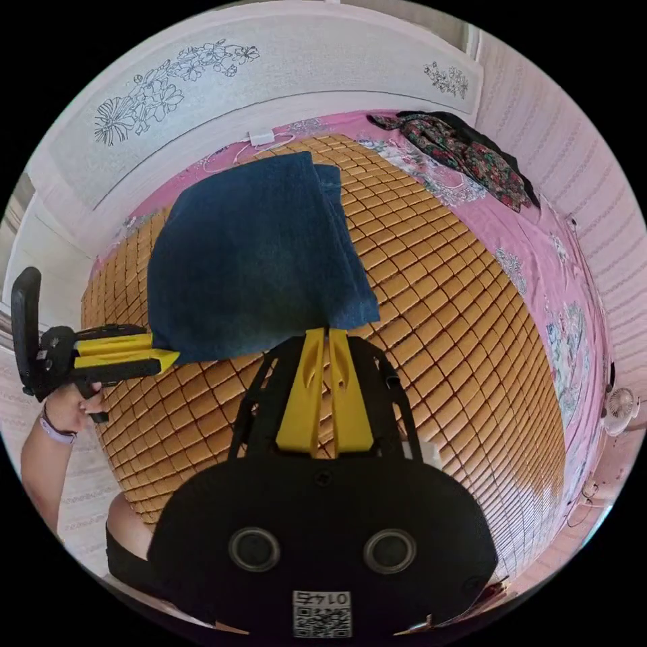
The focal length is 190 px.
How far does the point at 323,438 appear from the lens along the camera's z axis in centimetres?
17.8

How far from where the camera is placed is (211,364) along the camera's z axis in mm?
194

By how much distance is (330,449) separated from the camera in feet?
0.57

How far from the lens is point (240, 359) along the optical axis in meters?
0.20
